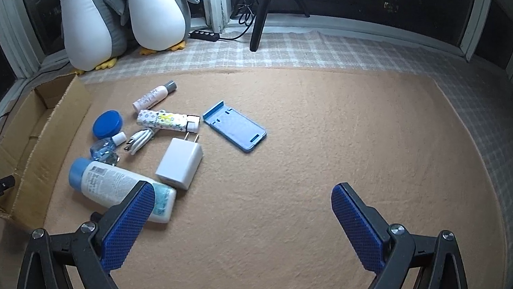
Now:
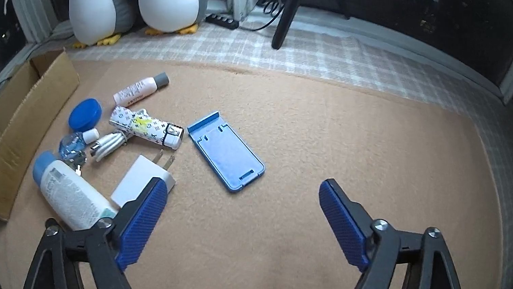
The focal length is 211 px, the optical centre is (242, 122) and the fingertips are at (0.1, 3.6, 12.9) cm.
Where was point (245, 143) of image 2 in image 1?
[248, 118]
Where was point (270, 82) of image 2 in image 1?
[256, 76]
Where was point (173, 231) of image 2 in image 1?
[210, 189]
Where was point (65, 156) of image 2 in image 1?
[98, 159]
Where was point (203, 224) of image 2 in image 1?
[232, 178]
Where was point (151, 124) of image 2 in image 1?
[174, 117]
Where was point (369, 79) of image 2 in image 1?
[332, 61]
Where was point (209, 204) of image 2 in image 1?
[232, 164]
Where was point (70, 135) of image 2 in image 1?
[97, 142]
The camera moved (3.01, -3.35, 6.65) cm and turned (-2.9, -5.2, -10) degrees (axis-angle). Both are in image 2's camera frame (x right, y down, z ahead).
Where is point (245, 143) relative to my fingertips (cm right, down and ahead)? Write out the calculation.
Same point in image 1: (248, 118)
Lens distortion: small
Without the rotation = (248, 118) rotated by (2.9, 5.2, 10) degrees = (269, 110)
Parallax in y = 110 − 143 = -33 px
Pixels from centre = 110 − 122 = -12 px
Depth = (focal length × move down − pixels from centre × move ahead) / parallax = (211 × (-3.35) − (-12) × 6.65) / (-33) = (-706.85 − (-79.8)) / (-33) = -627.05 / (-33) = 19.0 cm
Right of the camera = (x − centre x) × depth / focal length = (245 − 242) × 19.0 / 211 = 0.3 cm
Down from the camera = (y − centre y) × depth / focal length = (143 − 122) × 19.0 / 211 = 1.9 cm
Offset = (right, down, depth) − fingertips = (0.3, 1.9, 19.0) − (0.1, 3.6, 12.9) = (0.2, -1.7, 6.1) cm
If I closed now, would that point be between the fingertips? no
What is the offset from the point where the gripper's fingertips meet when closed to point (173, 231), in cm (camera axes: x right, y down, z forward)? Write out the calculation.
Same point in image 1: (210, 189)
Lens distortion: too large to triangulate
Depth ≈ 14.4 cm
Right of the camera ≈ -5.4 cm
Down from the camera ≈ 8.6 cm
Offset = (right, down, depth) − fingertips = (-5.4, 8.6, 14.4) − (0.1, 3.6, 12.9) = (-5.5, 5.0, 1.5) cm
If I closed now, would that point be between the fingertips? no
